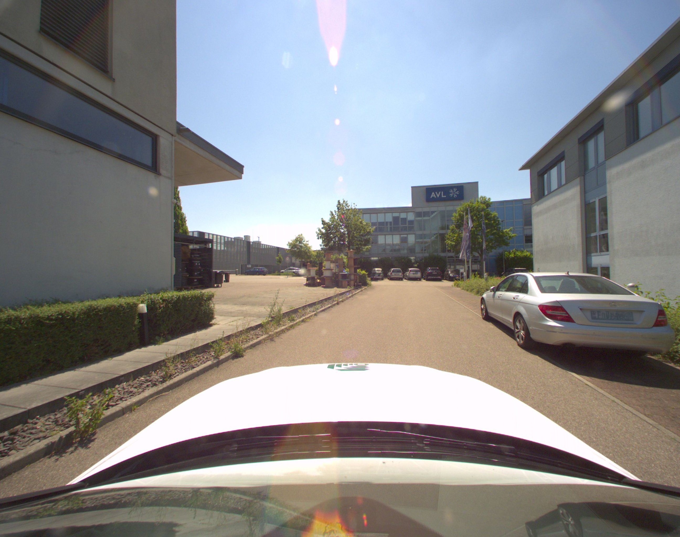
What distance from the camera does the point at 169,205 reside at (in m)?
6.45

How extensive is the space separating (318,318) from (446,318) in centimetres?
393

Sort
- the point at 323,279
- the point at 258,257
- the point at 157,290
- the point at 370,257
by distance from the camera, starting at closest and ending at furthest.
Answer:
the point at 157,290, the point at 323,279, the point at 370,257, the point at 258,257

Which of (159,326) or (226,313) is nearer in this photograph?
(159,326)

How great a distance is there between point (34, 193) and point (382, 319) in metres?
7.65

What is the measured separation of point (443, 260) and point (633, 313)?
114 feet

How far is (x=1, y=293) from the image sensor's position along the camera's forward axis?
12.2ft

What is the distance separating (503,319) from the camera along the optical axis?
5984 millimetres

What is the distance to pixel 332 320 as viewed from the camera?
789 cm

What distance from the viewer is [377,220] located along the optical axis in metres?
41.9

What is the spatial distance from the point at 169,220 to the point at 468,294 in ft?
47.5

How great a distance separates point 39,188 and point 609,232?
18.1 m

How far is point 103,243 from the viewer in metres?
4.96

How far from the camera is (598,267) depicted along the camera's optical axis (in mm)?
12264

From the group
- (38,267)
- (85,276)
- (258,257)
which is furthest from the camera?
(258,257)

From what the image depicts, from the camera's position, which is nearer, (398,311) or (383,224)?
(398,311)

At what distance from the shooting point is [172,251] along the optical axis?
21.1 ft

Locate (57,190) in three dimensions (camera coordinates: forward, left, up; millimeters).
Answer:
(4321, 4885, 1278)

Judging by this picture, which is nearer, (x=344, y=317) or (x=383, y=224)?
(x=344, y=317)

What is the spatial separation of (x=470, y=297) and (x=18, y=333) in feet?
47.1

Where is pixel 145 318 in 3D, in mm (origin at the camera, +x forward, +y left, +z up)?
(4653, 3636, -940)

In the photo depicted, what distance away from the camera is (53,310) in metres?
3.38

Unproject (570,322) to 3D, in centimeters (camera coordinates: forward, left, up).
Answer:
(394, -351, -85)
